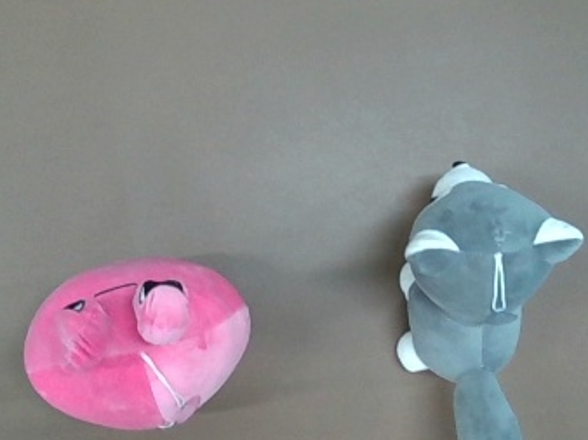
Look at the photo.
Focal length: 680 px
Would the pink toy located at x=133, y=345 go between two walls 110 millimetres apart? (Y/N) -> N
